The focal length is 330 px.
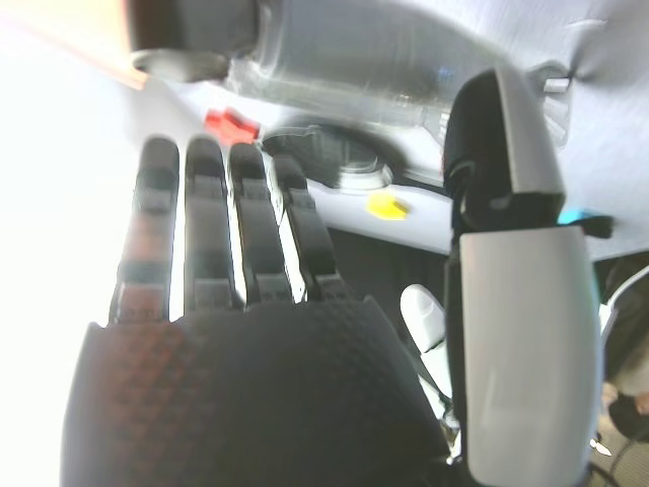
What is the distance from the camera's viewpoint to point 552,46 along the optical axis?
16.7 cm

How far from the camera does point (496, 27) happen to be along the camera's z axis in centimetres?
16.6

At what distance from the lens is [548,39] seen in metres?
0.164

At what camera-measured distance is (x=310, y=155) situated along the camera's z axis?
1.217 feet

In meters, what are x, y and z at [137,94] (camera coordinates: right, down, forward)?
(-0.215, -0.189, 0.356)

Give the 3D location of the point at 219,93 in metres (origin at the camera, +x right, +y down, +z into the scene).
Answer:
(-0.114, -0.179, 0.340)

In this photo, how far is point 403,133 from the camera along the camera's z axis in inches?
12.06

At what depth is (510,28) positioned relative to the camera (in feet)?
0.538

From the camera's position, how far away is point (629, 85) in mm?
175

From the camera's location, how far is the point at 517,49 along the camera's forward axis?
0.575ft

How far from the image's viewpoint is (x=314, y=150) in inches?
14.17

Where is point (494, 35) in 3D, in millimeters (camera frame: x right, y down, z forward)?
(93, -125, 171)
